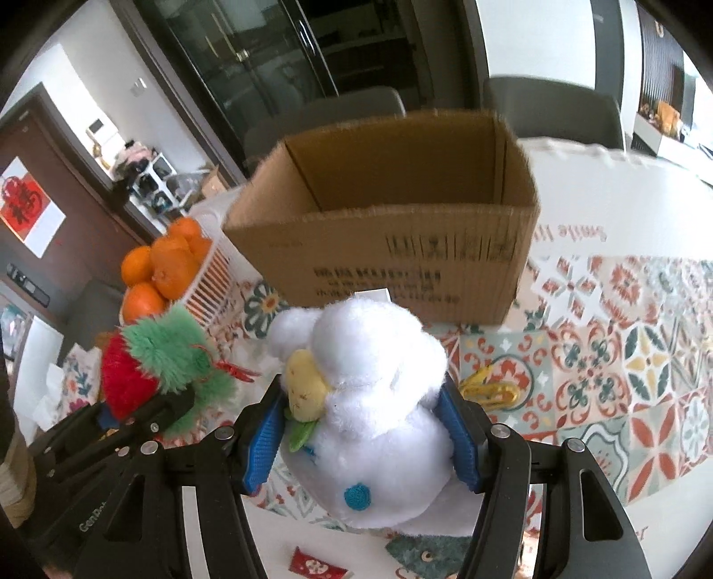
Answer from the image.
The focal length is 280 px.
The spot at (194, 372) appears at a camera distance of 0.125 m.
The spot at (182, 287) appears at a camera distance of 0.298 m.
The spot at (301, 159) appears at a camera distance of 0.282 m.
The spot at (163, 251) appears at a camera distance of 0.316 m.
